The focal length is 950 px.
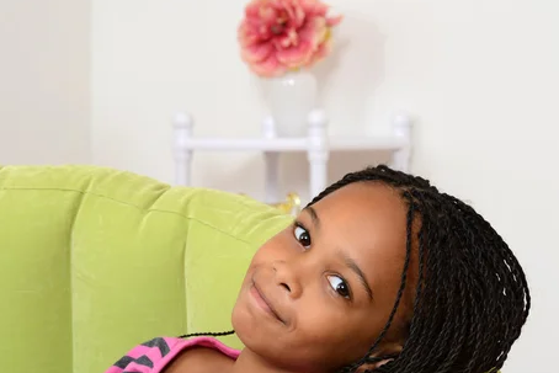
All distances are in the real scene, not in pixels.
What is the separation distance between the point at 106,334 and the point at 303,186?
891 mm

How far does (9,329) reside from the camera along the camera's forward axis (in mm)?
1436

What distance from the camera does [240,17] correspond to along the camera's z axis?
229 centimetres

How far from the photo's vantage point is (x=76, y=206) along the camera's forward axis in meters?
1.45

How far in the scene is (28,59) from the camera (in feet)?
7.85

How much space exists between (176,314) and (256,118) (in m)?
0.98

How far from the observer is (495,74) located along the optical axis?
6.15 ft

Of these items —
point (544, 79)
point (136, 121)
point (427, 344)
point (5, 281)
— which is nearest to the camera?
point (427, 344)

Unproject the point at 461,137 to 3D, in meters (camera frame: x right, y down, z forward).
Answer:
(0.37, -0.10, 1.93)

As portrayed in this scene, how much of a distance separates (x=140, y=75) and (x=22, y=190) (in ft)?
3.63

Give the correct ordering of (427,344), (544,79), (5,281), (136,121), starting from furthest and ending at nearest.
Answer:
(136,121)
(544,79)
(5,281)
(427,344)

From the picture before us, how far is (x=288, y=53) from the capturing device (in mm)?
1957

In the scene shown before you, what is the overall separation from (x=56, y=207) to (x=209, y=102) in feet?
3.20

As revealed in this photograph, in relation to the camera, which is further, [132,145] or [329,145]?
[132,145]

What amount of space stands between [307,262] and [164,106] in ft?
5.15

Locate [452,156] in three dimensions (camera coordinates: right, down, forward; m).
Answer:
(0.35, -0.06, 1.95)

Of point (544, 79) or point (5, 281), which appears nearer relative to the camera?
point (5, 281)

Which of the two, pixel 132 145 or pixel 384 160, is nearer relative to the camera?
pixel 384 160

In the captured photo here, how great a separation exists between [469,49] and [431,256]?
1.05 meters

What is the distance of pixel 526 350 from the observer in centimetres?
187

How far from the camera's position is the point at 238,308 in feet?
3.23

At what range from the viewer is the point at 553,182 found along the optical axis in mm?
1810

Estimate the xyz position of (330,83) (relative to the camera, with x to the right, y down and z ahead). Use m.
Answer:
(0.12, -0.23, 2.14)
